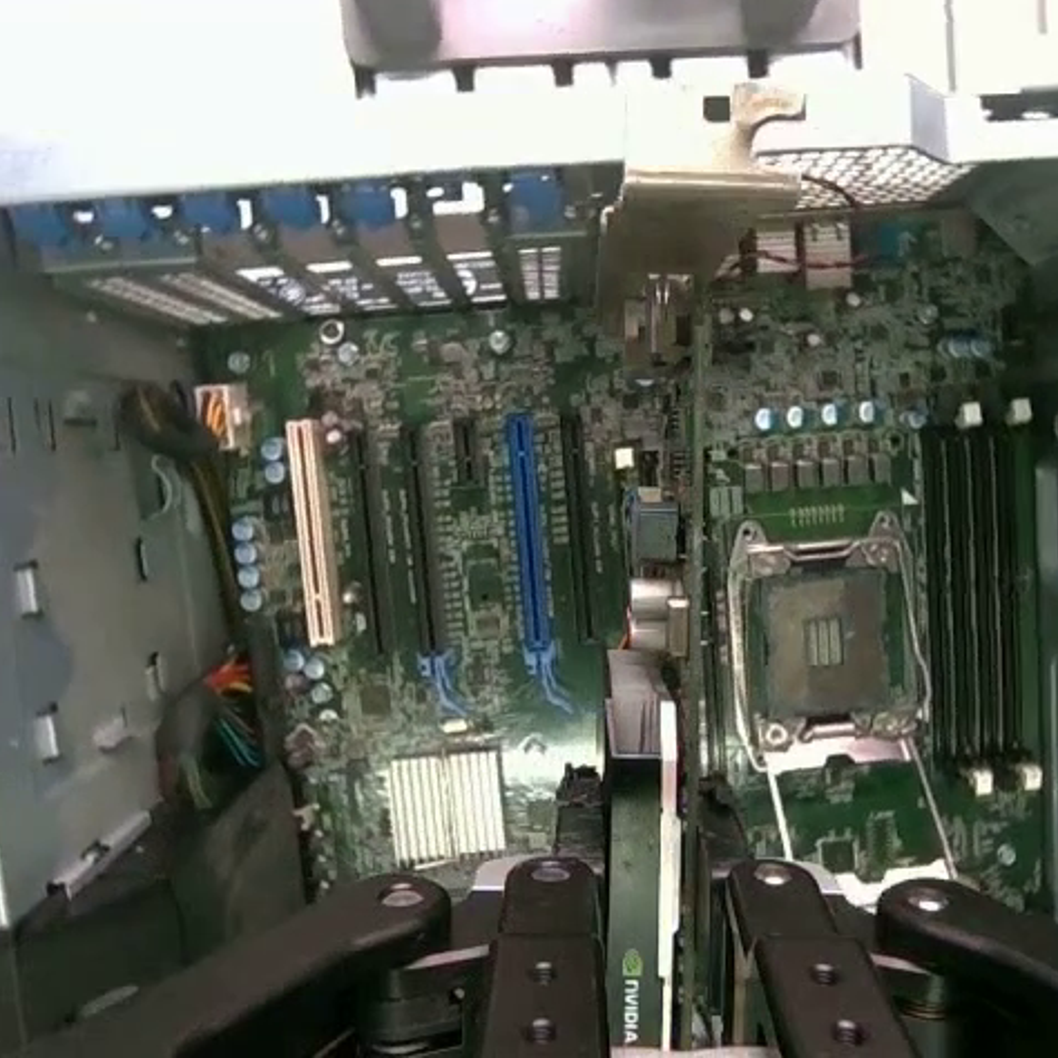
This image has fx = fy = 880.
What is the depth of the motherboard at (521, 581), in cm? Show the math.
True size ≈ 32.0 cm
Opposite edges: (237, 595), (1033, 557)
Size in pixels = √((1033 - 237)² + (595 - 557)²) = 797 px
Depth = focal length · true size / size in pixels = 880 · 32.0 / 797 = 35.3 cm
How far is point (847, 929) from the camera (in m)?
0.10
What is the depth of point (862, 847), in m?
0.37
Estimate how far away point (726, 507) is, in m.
0.35
